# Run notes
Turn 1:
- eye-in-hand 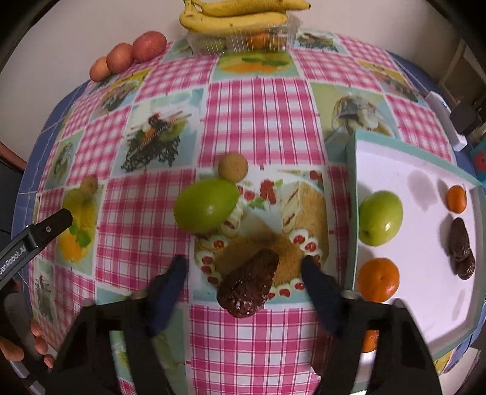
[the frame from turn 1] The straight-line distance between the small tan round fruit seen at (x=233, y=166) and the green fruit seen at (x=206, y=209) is 1.6 inches.
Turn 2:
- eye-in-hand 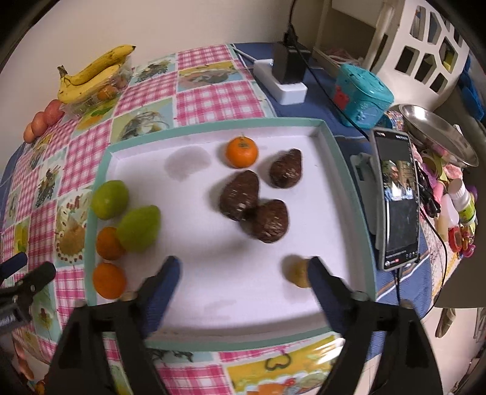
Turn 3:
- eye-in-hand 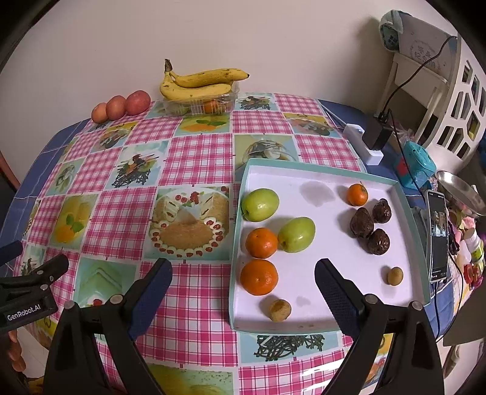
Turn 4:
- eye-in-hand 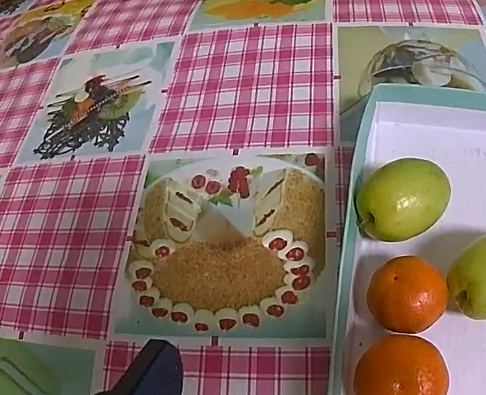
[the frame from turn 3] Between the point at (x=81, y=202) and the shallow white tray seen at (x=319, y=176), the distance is 16.8 inches.
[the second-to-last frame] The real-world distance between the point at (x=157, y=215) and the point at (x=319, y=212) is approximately 9.0 inches.
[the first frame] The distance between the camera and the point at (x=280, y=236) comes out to 5.7 inches.
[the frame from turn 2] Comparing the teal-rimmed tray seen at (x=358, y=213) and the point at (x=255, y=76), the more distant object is the point at (x=255, y=76).
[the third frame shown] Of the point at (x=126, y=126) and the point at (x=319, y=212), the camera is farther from the point at (x=126, y=126).
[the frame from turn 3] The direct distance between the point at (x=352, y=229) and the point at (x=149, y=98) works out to 22.5 inches.
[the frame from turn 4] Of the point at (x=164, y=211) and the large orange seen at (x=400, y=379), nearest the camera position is the large orange seen at (x=400, y=379).
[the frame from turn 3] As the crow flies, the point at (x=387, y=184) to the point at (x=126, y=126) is 23.7 inches.
